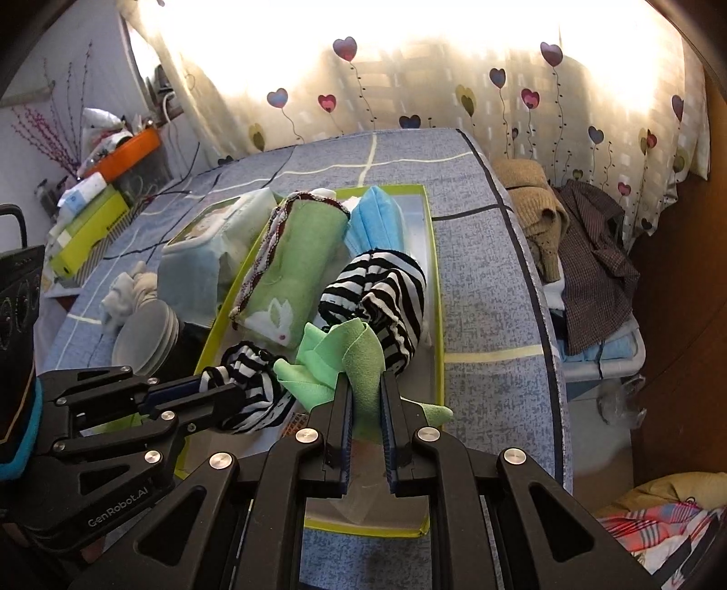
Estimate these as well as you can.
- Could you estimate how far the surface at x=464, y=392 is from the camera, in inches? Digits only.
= 6.2
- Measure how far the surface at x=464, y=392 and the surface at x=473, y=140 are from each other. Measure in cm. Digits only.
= 42.6
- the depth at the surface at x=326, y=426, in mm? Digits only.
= 86
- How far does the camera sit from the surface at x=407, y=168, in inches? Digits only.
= 13.8
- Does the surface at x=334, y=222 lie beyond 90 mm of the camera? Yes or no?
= Yes.
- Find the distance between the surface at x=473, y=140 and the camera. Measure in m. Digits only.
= 0.385
